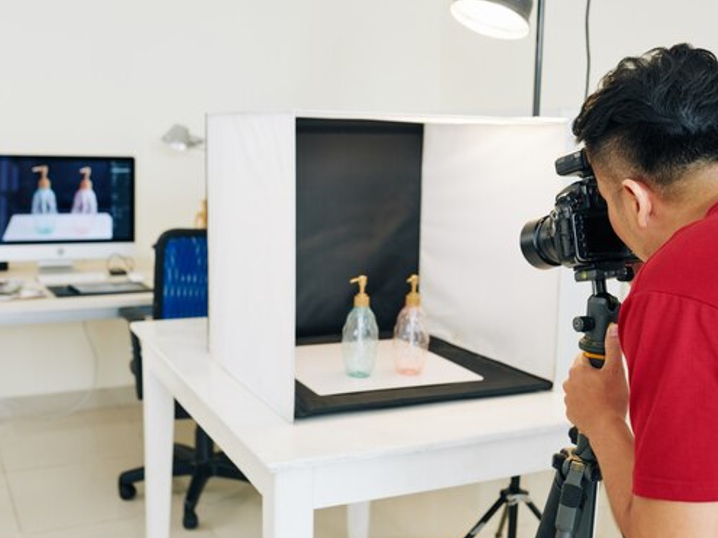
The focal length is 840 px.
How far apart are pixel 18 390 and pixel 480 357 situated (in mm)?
2544

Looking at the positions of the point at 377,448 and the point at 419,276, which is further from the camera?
the point at 419,276

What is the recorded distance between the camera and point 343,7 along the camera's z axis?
409 cm

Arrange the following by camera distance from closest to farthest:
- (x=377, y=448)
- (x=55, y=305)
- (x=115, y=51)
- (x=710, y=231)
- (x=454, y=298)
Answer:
(x=710, y=231)
(x=377, y=448)
(x=454, y=298)
(x=55, y=305)
(x=115, y=51)

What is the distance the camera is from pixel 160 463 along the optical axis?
7.28 ft

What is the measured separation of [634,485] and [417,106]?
360cm

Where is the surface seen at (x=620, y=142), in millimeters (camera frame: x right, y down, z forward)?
(312, -151, 1010)

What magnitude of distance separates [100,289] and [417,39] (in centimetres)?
215

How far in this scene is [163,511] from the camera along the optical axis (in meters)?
2.27

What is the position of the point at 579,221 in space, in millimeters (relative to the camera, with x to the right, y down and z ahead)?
(319, -69, 1220)

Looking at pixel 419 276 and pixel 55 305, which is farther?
pixel 55 305

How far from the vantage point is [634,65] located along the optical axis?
1014 millimetres

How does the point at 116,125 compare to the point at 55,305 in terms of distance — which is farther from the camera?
the point at 116,125

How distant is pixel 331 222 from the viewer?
209cm

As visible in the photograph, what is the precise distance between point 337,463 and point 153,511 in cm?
109

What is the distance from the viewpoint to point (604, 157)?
1.04m

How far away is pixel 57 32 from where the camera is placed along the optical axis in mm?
3532

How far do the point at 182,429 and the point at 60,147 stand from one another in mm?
1337

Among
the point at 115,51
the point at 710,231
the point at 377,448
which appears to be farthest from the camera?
the point at 115,51

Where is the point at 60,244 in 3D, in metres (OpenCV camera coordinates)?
(-1.18, -0.10, 3.28)

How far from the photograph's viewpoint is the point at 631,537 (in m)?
0.99

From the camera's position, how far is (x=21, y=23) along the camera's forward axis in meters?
3.47

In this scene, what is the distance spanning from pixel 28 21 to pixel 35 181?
0.77m
